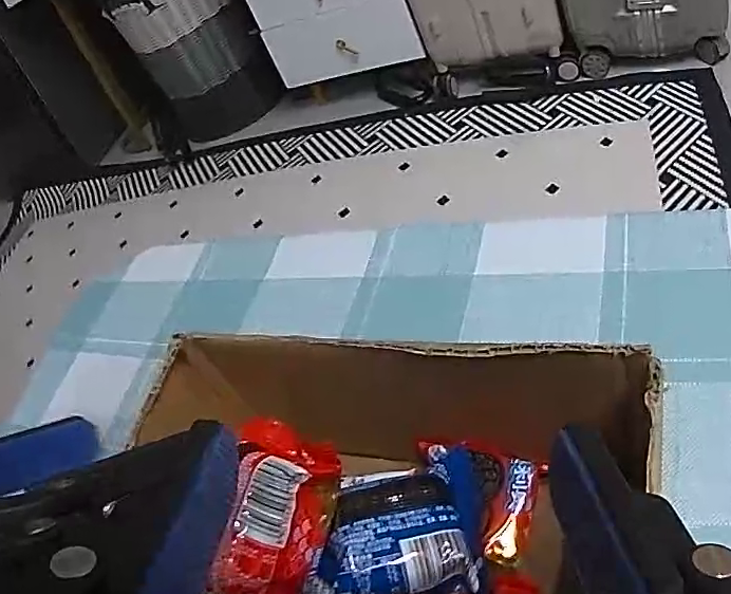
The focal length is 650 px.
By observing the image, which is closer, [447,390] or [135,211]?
[447,390]

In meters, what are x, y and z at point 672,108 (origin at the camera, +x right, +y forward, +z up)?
(0.591, 1.122, 0.363)

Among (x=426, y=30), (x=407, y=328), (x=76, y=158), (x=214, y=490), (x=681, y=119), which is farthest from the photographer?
(x=76, y=158)

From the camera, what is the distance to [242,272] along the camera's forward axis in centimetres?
47.4

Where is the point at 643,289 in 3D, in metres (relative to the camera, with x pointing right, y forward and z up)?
(0.150, 0.330, 0.004)

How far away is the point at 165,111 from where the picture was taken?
1.67 m

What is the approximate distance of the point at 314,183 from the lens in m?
1.36

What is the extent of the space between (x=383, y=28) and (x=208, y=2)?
46.2 cm

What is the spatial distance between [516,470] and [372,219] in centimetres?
100.0

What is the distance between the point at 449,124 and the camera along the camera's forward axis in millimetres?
1332

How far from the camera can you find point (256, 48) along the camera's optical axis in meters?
1.60

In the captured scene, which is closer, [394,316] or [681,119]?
[394,316]

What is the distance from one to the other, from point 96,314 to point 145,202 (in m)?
1.16

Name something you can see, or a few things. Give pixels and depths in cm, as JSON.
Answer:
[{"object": "woven basket", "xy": [179, 33], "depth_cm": 148.4}, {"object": "blue packet", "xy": [405, 540], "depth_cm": 21.4}]

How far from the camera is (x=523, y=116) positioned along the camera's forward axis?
1.26 m

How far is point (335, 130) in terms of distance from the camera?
1.48 meters

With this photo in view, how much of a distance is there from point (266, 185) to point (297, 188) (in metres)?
0.09

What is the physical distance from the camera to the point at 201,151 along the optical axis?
65.23 inches
